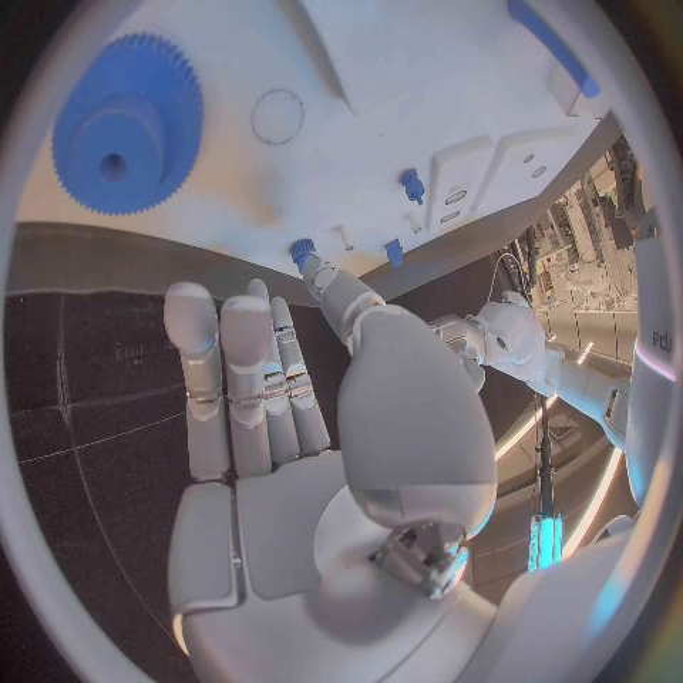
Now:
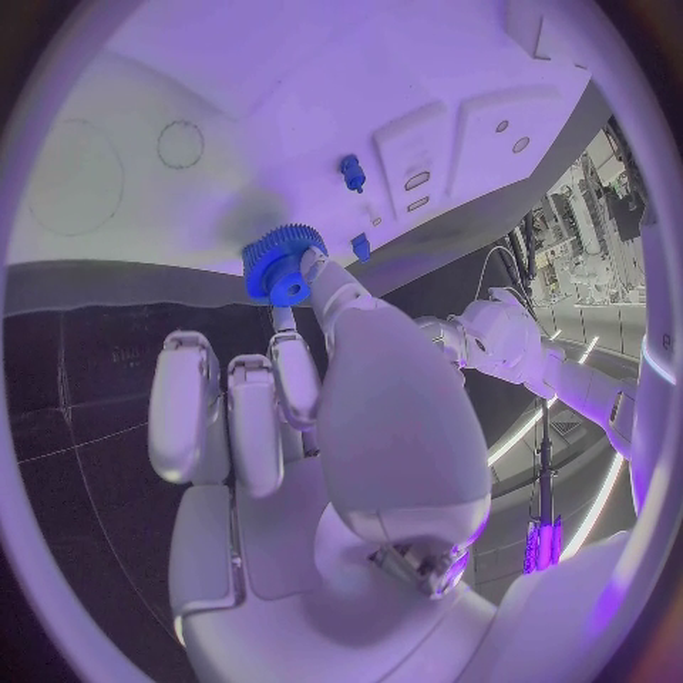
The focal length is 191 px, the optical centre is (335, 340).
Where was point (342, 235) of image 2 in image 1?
[378, 240]
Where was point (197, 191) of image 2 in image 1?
[273, 174]
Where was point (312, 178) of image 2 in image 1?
[376, 185]
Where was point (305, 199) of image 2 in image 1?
[363, 203]
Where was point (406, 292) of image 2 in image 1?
[414, 296]
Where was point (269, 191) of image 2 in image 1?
[338, 190]
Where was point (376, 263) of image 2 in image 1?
[396, 268]
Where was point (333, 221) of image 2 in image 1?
[377, 226]
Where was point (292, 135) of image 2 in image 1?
[376, 143]
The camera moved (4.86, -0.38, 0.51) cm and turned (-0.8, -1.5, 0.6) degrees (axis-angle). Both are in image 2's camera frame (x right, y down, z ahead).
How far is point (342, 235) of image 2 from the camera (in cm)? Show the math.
Match in image 1: (378, 240)
Lens distortion: too large to triangulate
Estimated depth ~ 20.3 cm
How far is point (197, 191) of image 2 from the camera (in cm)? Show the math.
Match in image 1: (273, 174)
Lens distortion: too large to triangulate
Estimated depth ~ 8.1 cm
